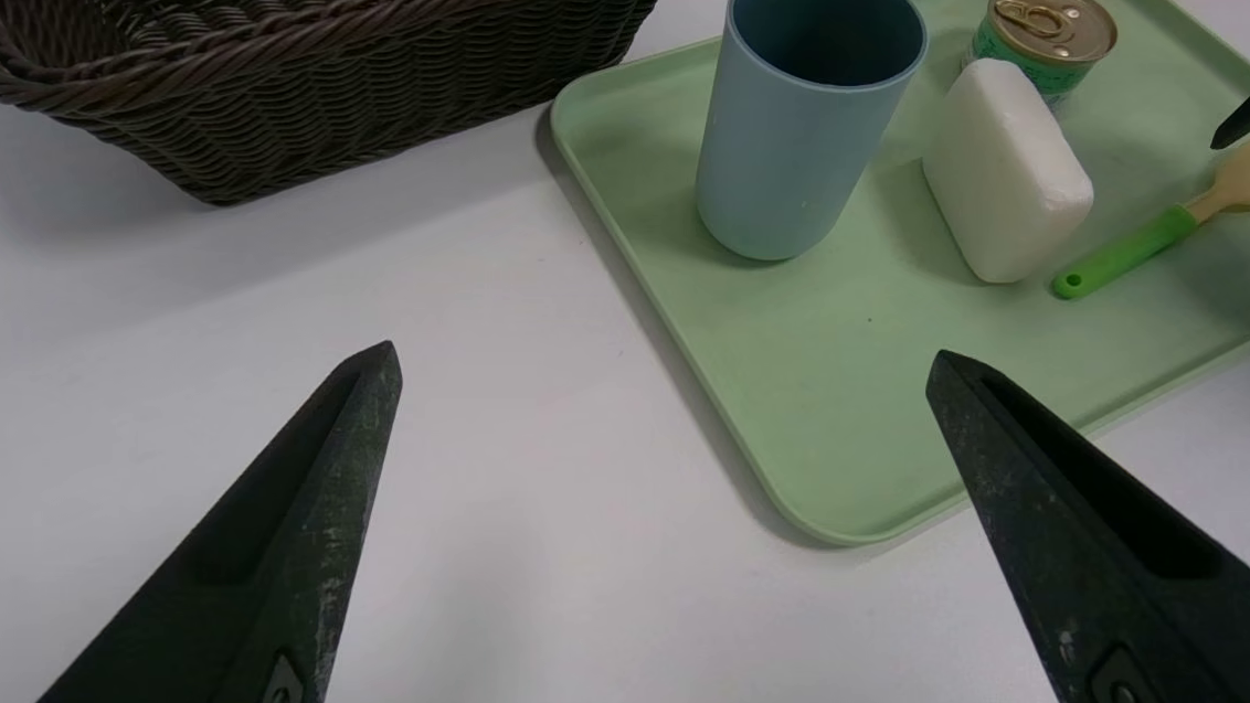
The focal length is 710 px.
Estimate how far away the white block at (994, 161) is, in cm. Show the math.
Actual size ≈ 8.7 cm
Edge pixels: (952, 87), (1050, 258)
Apparent size = √((1050 − 952)² + (258 − 87)²) = 197 px
Distance from the camera = focal length × actual size / apparent size = 710 × 8.7 / 197 = 31.4 cm
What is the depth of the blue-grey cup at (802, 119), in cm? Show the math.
Actual size ≈ 6.4 cm
Edge pixels: (711, 103), (881, 134)
Apparent size = √((881 − 711)² + (134 − 103)²) = 173 px
Distance from the camera = focal length × actual size / apparent size = 710 × 6.4 / 173 = 26.3 cm
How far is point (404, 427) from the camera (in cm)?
28.6
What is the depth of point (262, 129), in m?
0.292
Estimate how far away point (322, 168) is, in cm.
33.9
